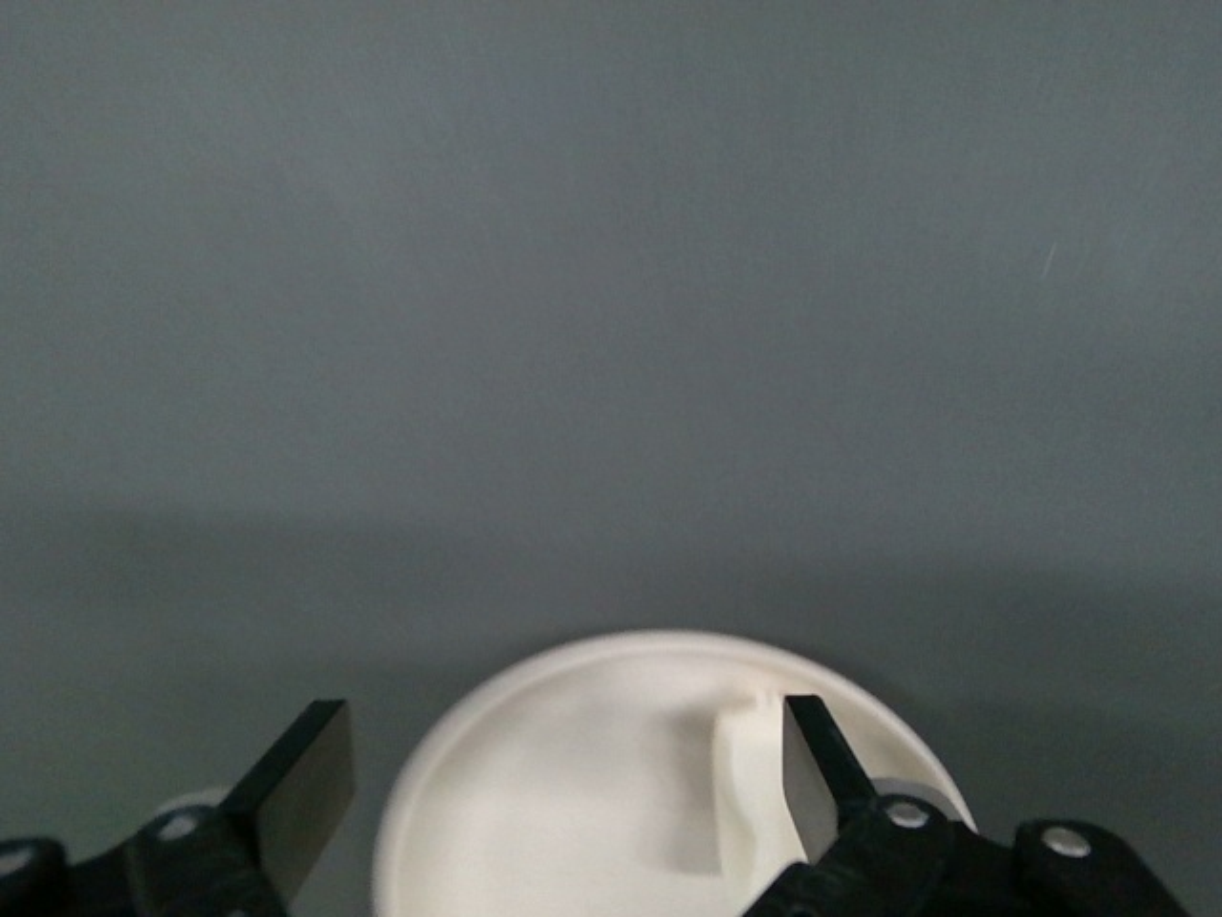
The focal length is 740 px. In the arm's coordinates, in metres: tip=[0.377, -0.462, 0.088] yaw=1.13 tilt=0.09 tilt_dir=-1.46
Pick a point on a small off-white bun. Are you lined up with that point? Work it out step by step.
Small off-white bun: pixel (745, 774)
Spot straight below the gripper: (610, 604)
Gap right in the image ≈ 0.048 m
Gap up in the image ≈ -0.061 m
Image right, in the arm's axes = (cos(yaw), sin(yaw)) = (cos(1.13), sin(1.13)) = (0.427, 0.904)
Image up, in the arm's axes = (-sin(yaw), cos(yaw)) = (-0.904, 0.427)
Move = gap right × image right + gap up × image up = 0.048 × (0.427, 0.904) + (-0.061) × (-0.904, 0.427) = (0.076, 0.017) m
Target = tip + move = (0.377, -0.462) + (0.076, 0.017) = (0.453, -0.445) m
Distance to move = √(0.076² + 0.017²) = 0.078 m
Lined up (within 0.02 m)? 0.078 ≥ 0.02, so no
